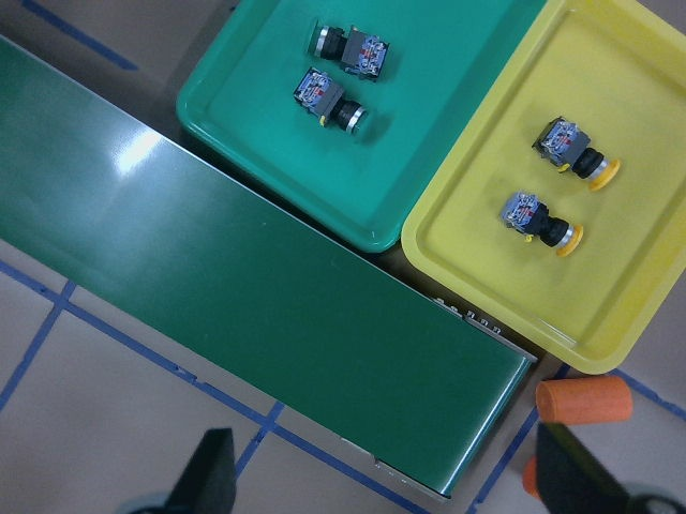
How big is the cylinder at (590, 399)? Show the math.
True size ≈ 9.2 cm
Edges: (536, 404), (630, 397)
Apparent size = √((630 − 536)² + (404 − 397)²) = 94 px
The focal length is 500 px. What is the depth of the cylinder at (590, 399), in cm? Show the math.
Distance from the camera = focal length × true size ÷ apparent size = 500 × 9.2 ÷ 94 = 48.9 cm
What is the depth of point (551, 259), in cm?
52.5
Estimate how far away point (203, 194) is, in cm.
43.9
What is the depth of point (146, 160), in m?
0.435
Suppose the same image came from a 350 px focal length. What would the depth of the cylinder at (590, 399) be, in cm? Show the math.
Distance from the camera = focal length × true size ÷ apparent size = 350 × 9.2 ÷ 94 = 34.3 cm
